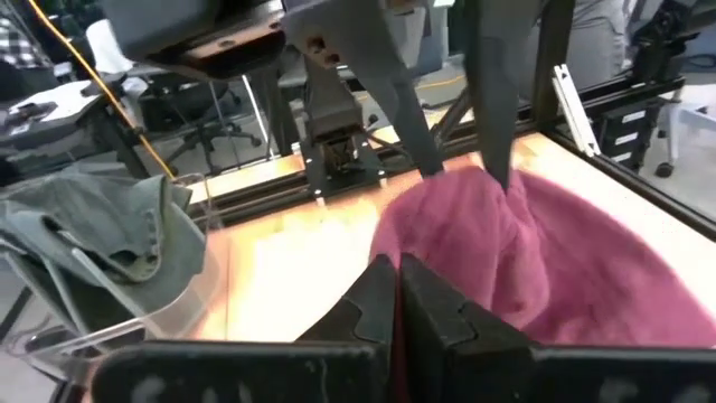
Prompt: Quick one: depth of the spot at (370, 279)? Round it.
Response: 3 inches from the camera.

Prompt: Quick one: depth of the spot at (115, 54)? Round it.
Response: 79 inches from the camera.

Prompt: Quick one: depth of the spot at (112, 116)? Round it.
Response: 71 inches from the camera.

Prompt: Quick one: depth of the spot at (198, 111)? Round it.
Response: 102 inches from the camera.

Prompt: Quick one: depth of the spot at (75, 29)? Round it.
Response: 86 inches from the camera.

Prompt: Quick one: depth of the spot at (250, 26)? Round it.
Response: 5 inches from the camera.

